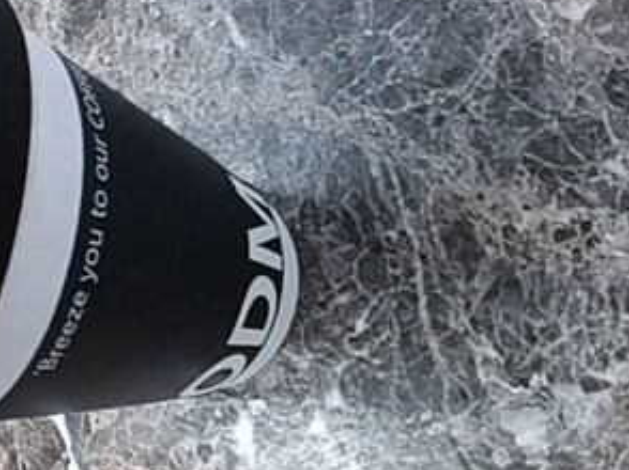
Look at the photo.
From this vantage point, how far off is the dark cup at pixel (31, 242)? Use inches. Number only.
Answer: 4.2
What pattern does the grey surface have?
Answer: Marbled, with pale veins
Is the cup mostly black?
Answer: Yes, the cup is mostly black.
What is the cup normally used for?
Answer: It is normally used for holding a drink.
